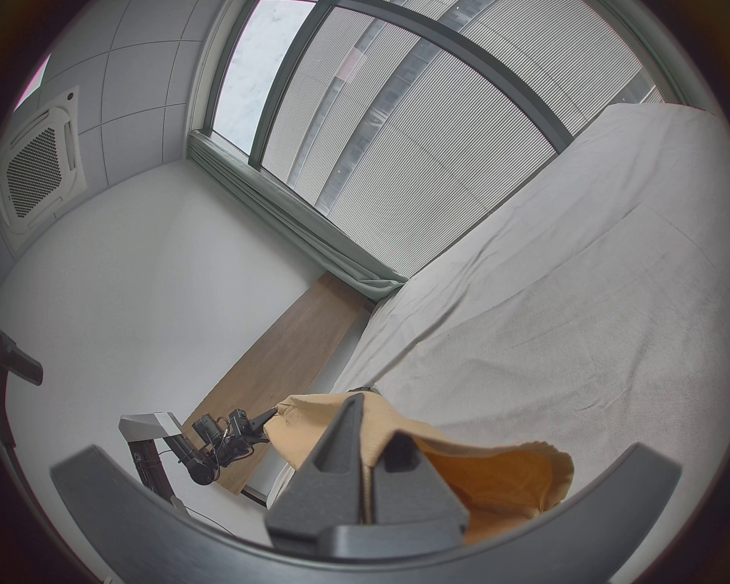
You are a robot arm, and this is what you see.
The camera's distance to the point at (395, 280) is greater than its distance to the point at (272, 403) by 51.4 cm.
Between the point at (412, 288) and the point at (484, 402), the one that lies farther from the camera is the point at (412, 288).
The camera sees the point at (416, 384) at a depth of 49.4 cm.
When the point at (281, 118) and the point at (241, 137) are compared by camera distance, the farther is the point at (241, 137).
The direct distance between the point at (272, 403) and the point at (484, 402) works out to 95.0 cm.
